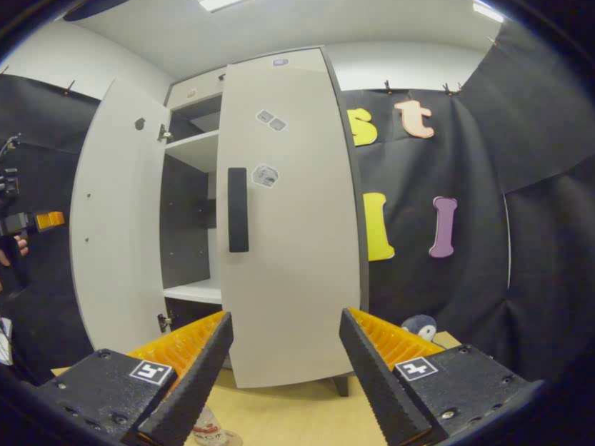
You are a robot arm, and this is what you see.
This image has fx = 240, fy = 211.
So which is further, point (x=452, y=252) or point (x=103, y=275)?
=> Point (x=452, y=252)
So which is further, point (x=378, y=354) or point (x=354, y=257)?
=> Point (x=354, y=257)
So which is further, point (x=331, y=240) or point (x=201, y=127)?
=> Point (x=201, y=127)
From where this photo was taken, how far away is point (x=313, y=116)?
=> About 42.6 centimetres
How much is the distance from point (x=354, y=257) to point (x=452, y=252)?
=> About 71.8 centimetres
